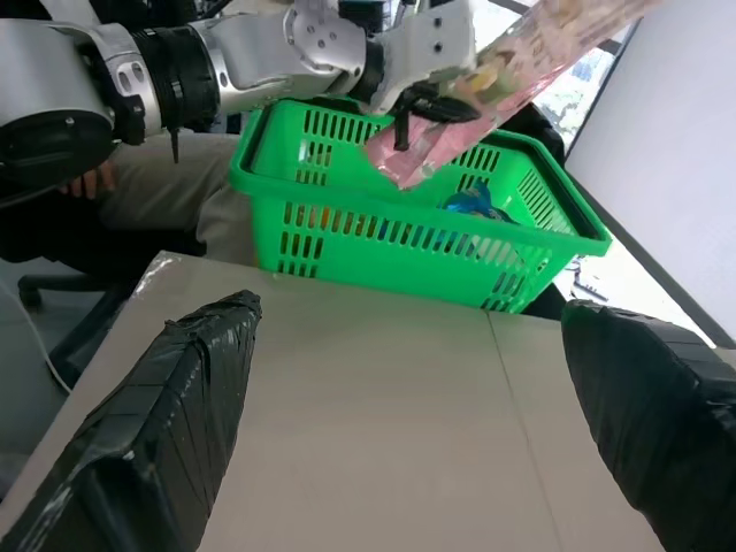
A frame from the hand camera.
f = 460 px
depth of the point at (606,380) (inches):
3.3
the point at (305,473) farther than the point at (688,497) by (inches):
9.9
camera depth of the green basket at (401,237) (inches):
17.6
